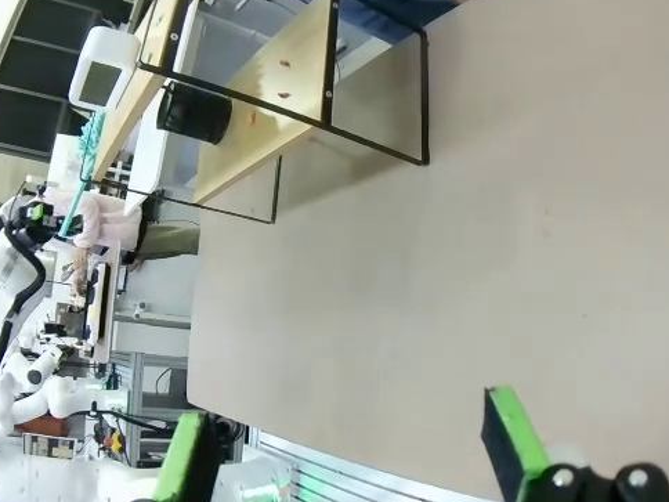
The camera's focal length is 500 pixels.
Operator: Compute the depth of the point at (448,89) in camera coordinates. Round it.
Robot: 59 cm
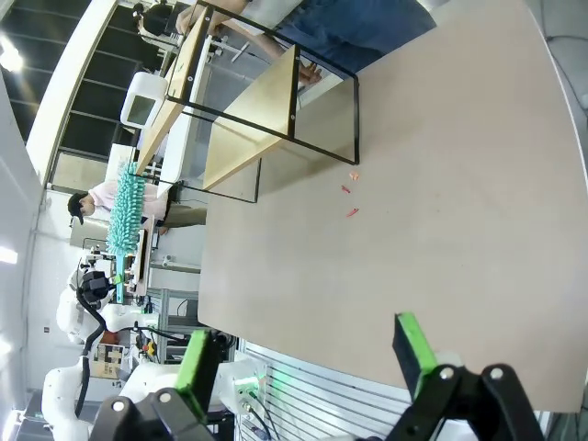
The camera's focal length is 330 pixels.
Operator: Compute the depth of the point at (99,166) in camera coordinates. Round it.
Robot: 505 cm
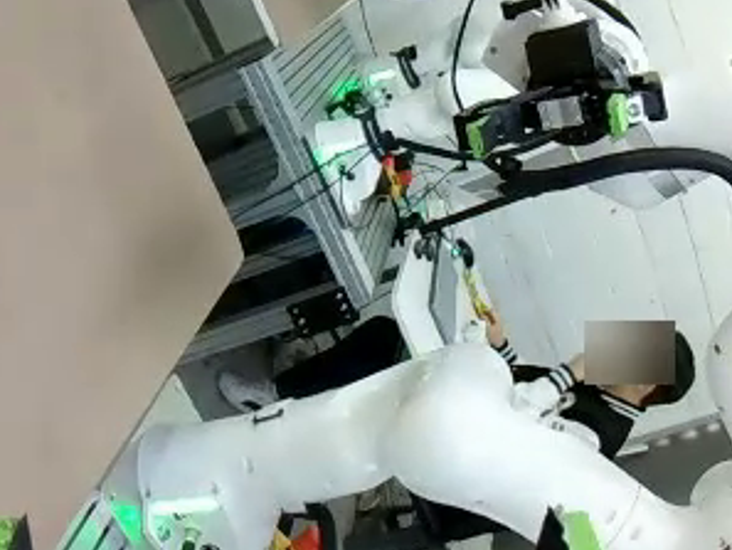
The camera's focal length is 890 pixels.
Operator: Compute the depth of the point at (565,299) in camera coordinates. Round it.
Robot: 376 cm
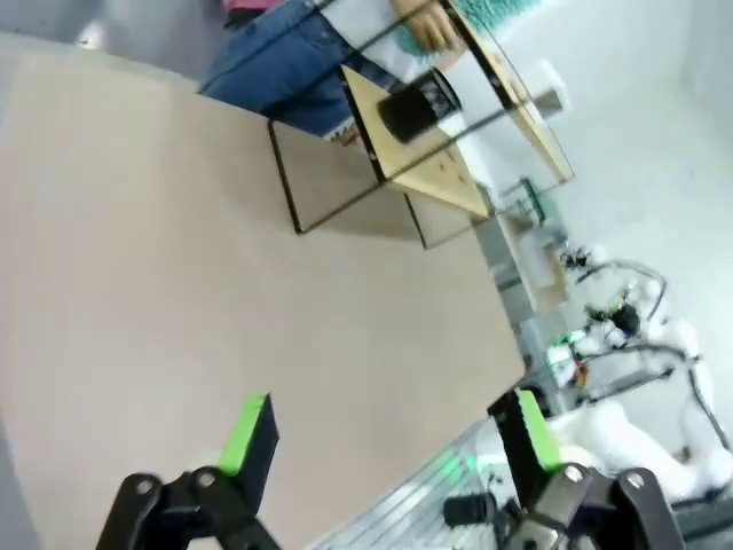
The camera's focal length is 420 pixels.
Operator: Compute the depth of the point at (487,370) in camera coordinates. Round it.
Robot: 93 cm
